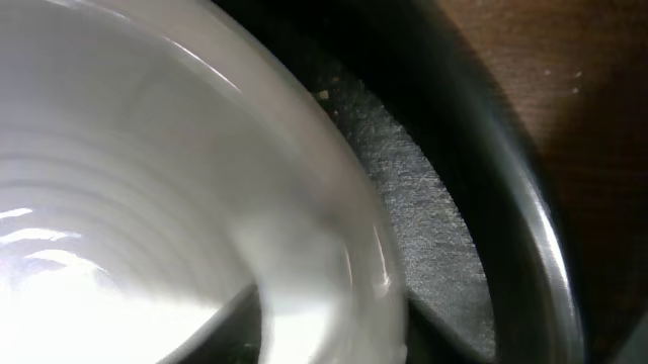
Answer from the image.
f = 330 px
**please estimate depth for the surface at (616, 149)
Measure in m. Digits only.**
0.082

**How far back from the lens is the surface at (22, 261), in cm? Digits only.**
9.3

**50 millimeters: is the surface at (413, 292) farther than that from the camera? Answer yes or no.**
yes

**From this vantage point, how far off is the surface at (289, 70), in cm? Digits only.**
7.6

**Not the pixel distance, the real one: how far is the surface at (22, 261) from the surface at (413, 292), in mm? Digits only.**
114

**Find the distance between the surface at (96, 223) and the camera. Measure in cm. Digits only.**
9.0

